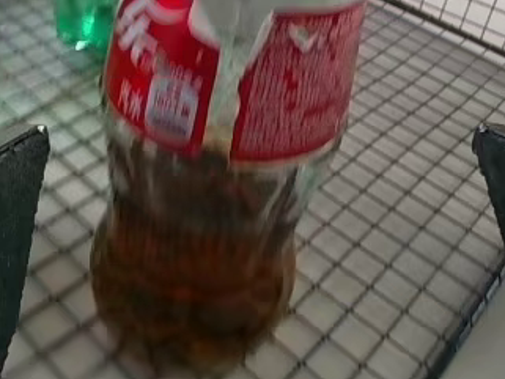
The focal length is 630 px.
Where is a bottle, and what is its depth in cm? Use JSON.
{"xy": [233, 55], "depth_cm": 11.5}
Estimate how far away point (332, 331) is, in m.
0.18
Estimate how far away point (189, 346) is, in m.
0.16
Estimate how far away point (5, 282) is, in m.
0.08
